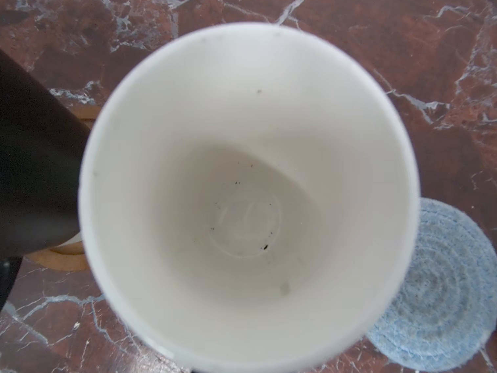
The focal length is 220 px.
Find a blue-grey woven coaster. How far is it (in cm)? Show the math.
Pixel: (437, 301)
Edges: (415, 369), (474, 222)
Size in pixels = √((474 − 415)² + (369 − 222)²) = 158 px
Real size ≈ 10.4 cm
Depth = focal length × real size / size in pixels = 220 × 10.4 / 158 = 14.5 cm
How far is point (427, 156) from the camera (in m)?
0.172
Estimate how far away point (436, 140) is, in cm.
17.4
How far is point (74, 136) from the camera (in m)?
0.100
